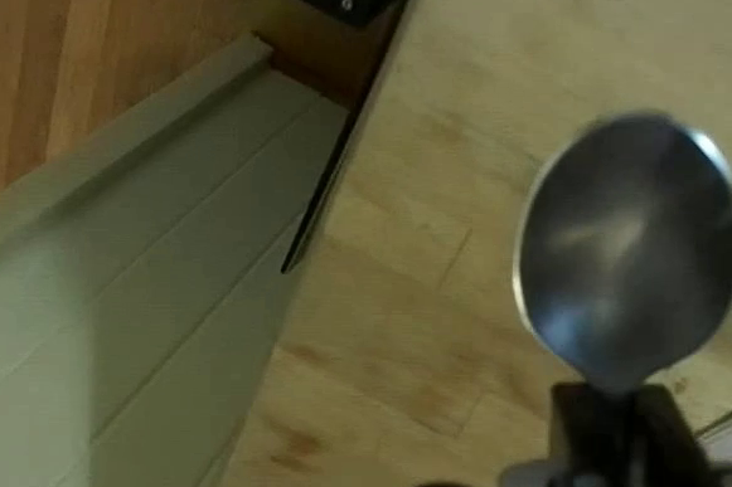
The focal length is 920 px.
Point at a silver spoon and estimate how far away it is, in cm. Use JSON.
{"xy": [625, 273], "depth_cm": 15.6}
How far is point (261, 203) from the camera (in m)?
0.984
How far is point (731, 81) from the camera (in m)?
0.210
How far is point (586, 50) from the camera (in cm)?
21.5
